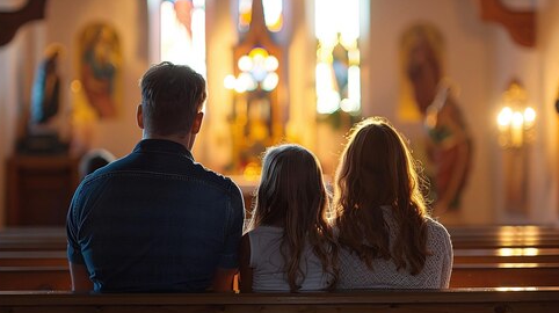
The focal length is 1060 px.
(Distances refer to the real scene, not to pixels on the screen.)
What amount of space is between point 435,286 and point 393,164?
42 cm

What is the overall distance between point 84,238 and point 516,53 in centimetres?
1190

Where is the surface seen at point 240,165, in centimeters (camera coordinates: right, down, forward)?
(-58, 13, 1582)

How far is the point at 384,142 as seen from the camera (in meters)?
3.44

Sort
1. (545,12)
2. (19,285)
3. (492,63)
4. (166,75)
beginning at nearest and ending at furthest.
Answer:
(166,75), (19,285), (545,12), (492,63)

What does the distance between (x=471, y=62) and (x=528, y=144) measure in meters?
2.57

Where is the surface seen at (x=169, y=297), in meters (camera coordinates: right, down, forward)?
(-0.33, 0.42, 3.16)

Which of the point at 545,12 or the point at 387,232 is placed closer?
the point at 387,232

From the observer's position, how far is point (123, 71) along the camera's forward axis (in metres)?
15.9

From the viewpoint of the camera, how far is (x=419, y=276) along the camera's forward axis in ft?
11.2

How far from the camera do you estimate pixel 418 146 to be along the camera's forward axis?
50.1 feet

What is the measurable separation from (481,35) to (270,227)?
12.9m

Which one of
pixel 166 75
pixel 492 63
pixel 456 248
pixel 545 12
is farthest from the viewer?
pixel 492 63

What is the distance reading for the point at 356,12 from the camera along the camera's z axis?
16.6 meters

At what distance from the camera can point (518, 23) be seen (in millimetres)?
13438

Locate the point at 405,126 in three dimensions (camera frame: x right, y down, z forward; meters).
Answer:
(1.84, -0.43, 15.59)

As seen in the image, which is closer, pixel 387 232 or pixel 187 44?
pixel 387 232

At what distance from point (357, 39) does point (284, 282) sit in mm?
13330

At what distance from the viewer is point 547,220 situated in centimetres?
1283

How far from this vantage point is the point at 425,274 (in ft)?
11.2

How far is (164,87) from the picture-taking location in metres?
3.19

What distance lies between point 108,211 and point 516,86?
1152 centimetres
